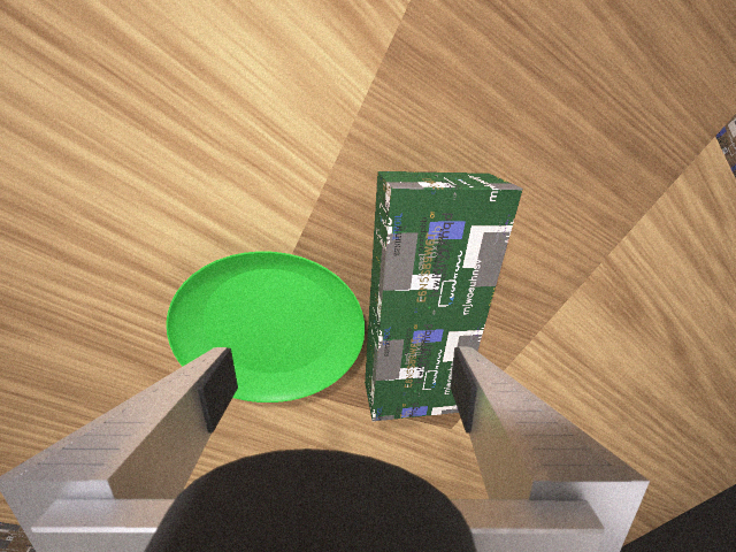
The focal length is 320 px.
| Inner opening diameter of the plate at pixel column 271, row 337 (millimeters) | 146 |
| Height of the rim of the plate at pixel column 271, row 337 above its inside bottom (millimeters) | 15 |
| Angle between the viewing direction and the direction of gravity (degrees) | 30 |
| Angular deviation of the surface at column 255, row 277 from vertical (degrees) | 90 |
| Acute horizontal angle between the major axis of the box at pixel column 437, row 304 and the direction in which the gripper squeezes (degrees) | 87 |
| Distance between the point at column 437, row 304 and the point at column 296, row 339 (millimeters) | 125 |
